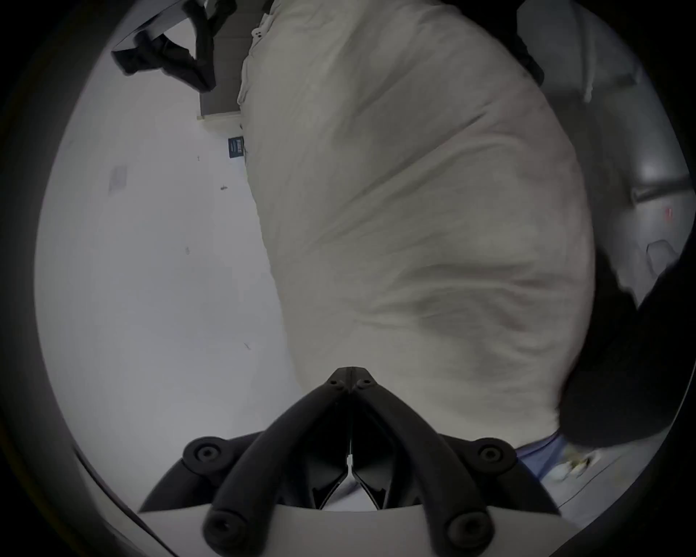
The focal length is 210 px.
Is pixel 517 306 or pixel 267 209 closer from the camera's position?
pixel 517 306

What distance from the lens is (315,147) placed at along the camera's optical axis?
277mm

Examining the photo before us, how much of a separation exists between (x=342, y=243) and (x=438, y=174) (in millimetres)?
184

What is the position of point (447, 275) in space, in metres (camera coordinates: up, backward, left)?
(0.004, -0.188, -0.097)

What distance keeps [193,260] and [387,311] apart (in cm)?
90.2

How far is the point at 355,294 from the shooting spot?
1.100 feet

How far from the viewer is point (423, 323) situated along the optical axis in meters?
0.233

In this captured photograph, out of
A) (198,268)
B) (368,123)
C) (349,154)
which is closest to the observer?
(368,123)

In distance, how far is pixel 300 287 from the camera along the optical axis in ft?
1.795

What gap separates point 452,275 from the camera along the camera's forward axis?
18.3 centimetres

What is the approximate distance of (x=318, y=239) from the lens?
36.9cm

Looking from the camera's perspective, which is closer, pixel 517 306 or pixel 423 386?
pixel 517 306

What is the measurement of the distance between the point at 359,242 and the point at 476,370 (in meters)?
0.218

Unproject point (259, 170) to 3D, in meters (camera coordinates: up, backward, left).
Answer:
(0.331, -0.531, 0.272)

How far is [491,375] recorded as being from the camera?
0.170 m

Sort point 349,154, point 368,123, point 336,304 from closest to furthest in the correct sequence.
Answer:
1. point 368,123
2. point 349,154
3. point 336,304

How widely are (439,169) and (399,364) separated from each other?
0.271 m

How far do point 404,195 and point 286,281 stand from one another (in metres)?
0.535

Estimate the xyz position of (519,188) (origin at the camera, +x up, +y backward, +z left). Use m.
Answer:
(0.067, -0.108, -0.127)

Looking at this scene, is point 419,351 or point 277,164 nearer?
point 419,351

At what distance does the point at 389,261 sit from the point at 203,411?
132.7 cm

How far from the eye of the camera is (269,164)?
1.474 feet

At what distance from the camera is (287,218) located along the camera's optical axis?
0.460 m
